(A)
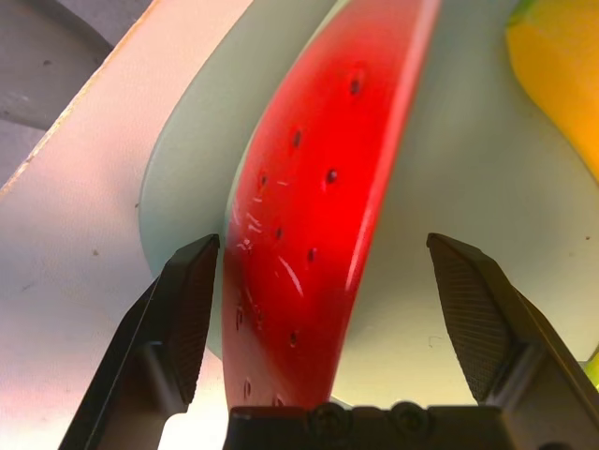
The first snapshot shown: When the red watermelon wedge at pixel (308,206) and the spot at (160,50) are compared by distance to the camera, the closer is the red watermelon wedge at pixel (308,206).
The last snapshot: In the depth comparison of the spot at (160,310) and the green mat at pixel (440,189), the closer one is the spot at (160,310).
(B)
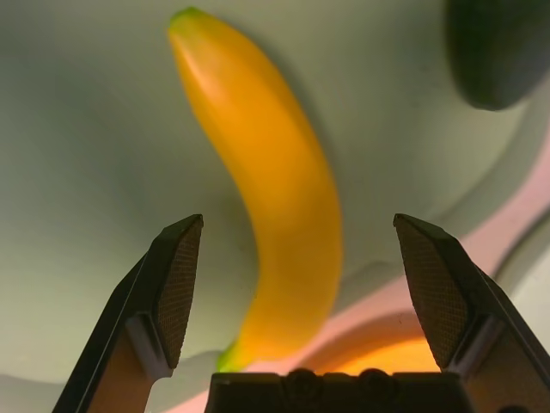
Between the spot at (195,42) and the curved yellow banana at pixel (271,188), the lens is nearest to the spot at (195,42).
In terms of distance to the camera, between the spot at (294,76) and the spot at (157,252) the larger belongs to the spot at (294,76).
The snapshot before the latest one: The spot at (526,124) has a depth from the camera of 5.1 inches.
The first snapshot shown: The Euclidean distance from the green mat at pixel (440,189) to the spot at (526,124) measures 1.5 inches.
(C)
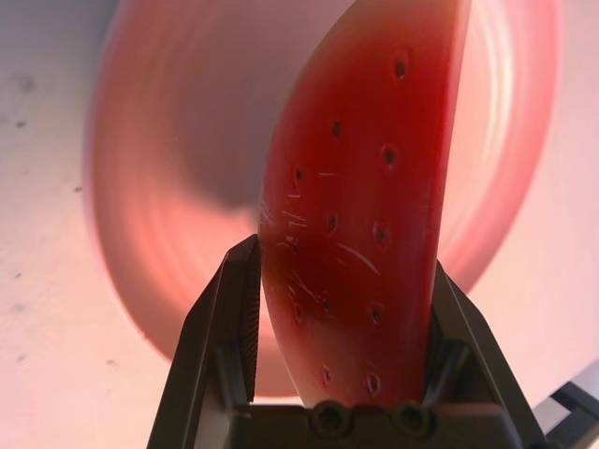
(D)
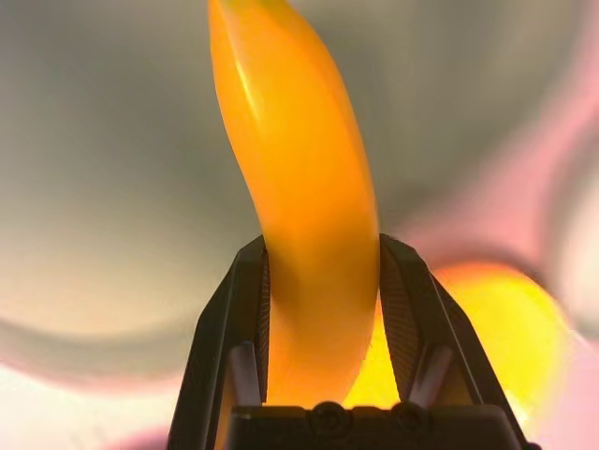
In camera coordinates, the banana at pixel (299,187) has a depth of 3.8 inches.
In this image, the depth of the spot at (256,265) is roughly 4.1 inches.
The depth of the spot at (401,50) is 5.9 inches.
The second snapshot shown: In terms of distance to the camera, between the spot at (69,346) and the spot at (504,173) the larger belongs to the spot at (504,173).
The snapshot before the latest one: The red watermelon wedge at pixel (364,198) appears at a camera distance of 3.1 inches.
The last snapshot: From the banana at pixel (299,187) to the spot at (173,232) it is 3.1 inches.
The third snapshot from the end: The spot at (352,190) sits 6.5 inches from the camera.
